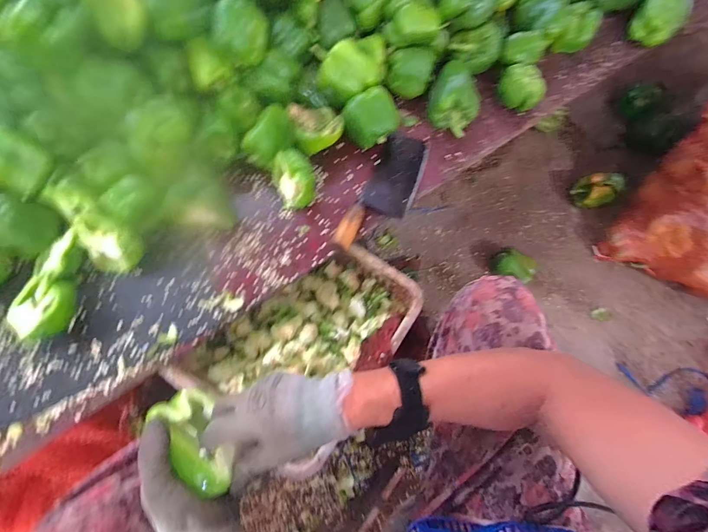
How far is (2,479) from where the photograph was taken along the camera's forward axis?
1.880 ft

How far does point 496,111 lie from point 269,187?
475 millimetres

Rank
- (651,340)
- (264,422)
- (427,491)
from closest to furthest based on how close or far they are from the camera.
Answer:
(264,422) → (427,491) → (651,340)

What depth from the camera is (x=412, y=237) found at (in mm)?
928

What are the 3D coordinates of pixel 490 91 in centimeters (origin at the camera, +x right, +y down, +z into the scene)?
(27.1, -34.5, 66.0)

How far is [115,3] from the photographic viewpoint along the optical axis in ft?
1.642

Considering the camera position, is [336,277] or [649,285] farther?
[649,285]

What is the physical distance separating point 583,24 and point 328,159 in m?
0.622

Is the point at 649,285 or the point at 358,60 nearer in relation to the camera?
the point at 358,60

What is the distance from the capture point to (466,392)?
0.328 m

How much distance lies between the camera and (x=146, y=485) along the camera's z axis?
0.290 meters

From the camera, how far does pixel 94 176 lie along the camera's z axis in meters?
0.555

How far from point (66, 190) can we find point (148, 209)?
0.127 m

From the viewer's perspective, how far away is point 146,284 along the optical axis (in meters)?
0.574

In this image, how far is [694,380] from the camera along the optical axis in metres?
0.746

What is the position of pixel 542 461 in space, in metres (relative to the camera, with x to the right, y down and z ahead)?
(0.207, 0.214, 0.365)

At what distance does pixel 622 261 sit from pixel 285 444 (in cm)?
93.3

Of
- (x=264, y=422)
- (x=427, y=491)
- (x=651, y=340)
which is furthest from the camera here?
(x=651, y=340)

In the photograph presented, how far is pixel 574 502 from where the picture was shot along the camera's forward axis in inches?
14.27

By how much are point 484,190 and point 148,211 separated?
2.770 feet

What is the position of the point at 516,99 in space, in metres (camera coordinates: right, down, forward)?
(0.316, -0.324, 0.646)

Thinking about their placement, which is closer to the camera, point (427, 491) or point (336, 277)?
point (427, 491)

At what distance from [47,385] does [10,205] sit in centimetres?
29.0
